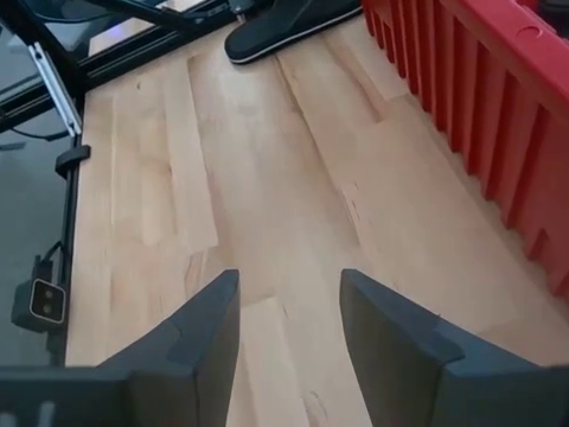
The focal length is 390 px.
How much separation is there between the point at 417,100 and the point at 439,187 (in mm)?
122

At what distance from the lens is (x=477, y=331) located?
0.305 meters

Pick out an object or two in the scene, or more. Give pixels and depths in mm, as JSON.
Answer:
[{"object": "bin", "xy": [529, 142], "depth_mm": 234}]

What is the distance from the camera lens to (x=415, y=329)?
0.071 meters

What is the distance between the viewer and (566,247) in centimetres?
25.3

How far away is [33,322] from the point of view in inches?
15.05

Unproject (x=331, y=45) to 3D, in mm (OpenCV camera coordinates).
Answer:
(63, -231, 535)

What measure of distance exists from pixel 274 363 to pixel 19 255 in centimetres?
184.8

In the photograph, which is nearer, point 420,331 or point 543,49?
point 420,331

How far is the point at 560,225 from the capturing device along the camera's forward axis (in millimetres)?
249

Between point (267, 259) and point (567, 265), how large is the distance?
0.785 ft

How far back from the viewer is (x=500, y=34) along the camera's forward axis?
20.3 cm

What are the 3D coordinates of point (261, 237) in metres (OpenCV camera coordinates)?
(-0.025, 0.026, 0.405)

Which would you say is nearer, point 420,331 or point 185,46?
point 420,331

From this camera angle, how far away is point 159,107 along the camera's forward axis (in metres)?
0.578

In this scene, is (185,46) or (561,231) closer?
(561,231)

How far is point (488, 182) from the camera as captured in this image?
329 mm

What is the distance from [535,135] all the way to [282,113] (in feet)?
1.032
